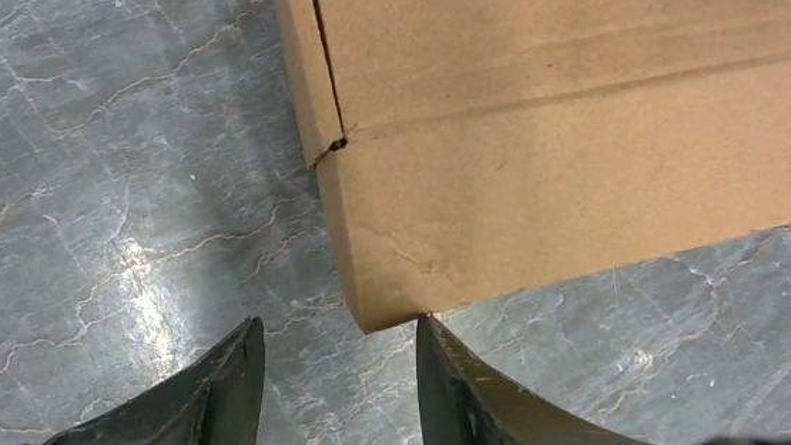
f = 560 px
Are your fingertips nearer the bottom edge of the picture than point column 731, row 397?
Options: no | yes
no
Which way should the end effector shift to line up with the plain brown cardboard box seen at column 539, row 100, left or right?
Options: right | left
right
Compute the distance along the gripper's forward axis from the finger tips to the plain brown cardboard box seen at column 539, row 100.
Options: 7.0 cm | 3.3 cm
3.3 cm
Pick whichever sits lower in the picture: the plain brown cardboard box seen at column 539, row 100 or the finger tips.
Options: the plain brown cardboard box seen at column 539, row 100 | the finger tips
the finger tips
